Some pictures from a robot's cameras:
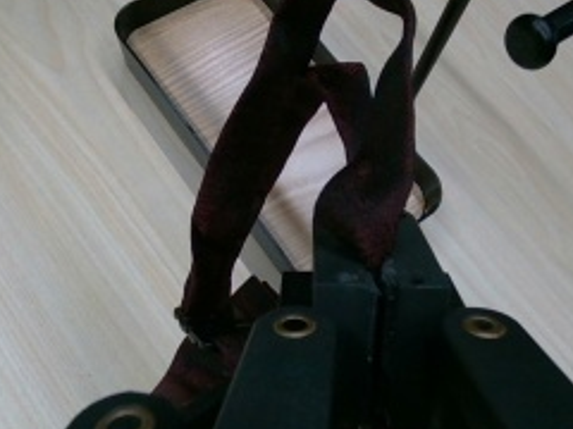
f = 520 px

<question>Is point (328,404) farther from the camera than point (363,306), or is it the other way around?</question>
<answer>Point (363,306)</answer>
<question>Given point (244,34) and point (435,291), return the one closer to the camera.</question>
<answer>Point (435,291)</answer>
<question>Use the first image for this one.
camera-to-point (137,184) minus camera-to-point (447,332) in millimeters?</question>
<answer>Around 227mm</answer>
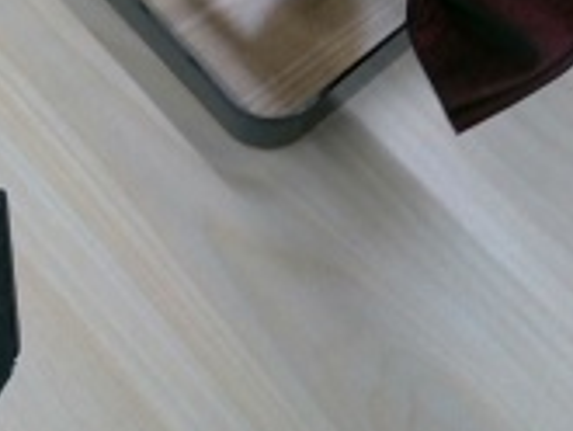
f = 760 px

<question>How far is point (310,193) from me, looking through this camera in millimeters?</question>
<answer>Around 269mm</answer>
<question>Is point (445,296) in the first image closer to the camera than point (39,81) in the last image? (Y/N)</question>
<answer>Y</answer>
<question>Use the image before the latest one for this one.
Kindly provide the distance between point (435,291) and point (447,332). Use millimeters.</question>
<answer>Around 8mm</answer>
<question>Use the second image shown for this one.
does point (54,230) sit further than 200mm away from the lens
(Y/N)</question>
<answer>Y</answer>
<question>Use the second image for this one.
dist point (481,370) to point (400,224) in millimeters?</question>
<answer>Around 56mm</answer>
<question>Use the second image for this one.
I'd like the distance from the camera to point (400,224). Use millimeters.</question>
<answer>Around 268mm</answer>
